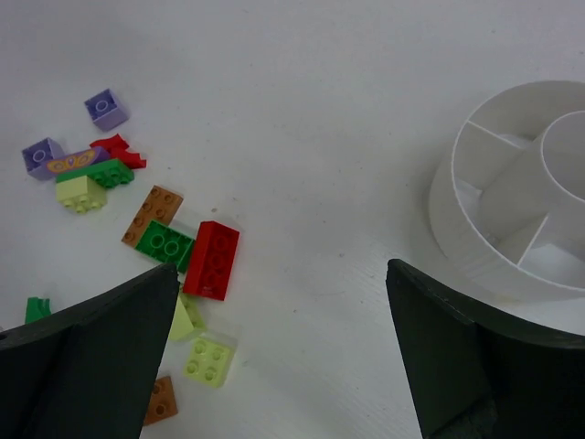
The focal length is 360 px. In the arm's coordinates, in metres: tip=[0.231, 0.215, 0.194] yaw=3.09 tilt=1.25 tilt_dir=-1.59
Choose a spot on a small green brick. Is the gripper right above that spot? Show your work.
Small green brick: pixel (210, 360)
Going straight down, the gripper lands at: (311, 318)
Error right in the image ≈ -0.080 m
Error up in the image ≈ -0.034 m
Image right, in the arm's axes = (cos(yaw), sin(yaw)) = (cos(3.09), sin(3.09)) = (-0.999, 0.052)
Image up, in the arm's axes = (-sin(yaw), cos(yaw)) = (-0.052, -0.999)
Move = error right × image right + error up × image up = -0.080 × (-0.999, 0.052) + (-0.034) × (-0.052, -0.999) = (0.082, 0.030) m
Target = tip + move = (0.231, 0.215) + (0.082, 0.030) = (0.313, 0.245) m
Length of the move = √(0.082² + 0.030²) = 0.087 m
Lined up (within 0.02 m)? 0.087 ≥ 0.02, so no
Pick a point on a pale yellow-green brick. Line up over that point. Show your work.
Pale yellow-green brick: pixel (79, 194)
Going straight down, the gripper lands at: (311, 318)
Error right in the image ≈ -0.213 m
Error up in the image ≈ 0.114 m
Image right, in the arm's axes = (cos(yaw), sin(yaw)) = (cos(3.09), sin(3.09)) = (-0.999, 0.052)
Image up, in the arm's axes = (-sin(yaw), cos(yaw)) = (-0.052, -0.999)
Move = error right × image right + error up × image up = -0.213 × (-0.999, 0.052) + 0.114 × (-0.052, -0.999) = (0.207, -0.125) m
Target = tip + move = (0.231, 0.215) + (0.207, -0.125) = (0.438, 0.090) m
Length of the move = √(0.207² + (-0.125)²) = 0.242 m
Lined up before moving (within 0.02 m)? 0.242 ≥ 0.02, so no
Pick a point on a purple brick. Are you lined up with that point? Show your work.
Purple brick: pixel (106, 112)
Going straight down, the gripper lands at: (311, 318)
Error right in the image ≈ -0.209 m
Error up in the image ≈ 0.212 m
Image right, in the arm's axes = (cos(yaw), sin(yaw)) = (cos(3.09), sin(3.09)) = (-0.999, 0.052)
Image up, in the arm's axes = (-sin(yaw), cos(yaw)) = (-0.052, -0.999)
Move = error right × image right + error up × image up = -0.209 × (-0.999, 0.052) + 0.212 × (-0.052, -0.999) = (0.198, -0.223) m
Target = tip + move = (0.231, 0.215) + (0.198, -0.223) = (0.429, -0.008) m
Length of the move = √(0.198² + (-0.223)²) = 0.298 m
Lined up (within 0.02 m)? 0.298 ≥ 0.02, so no
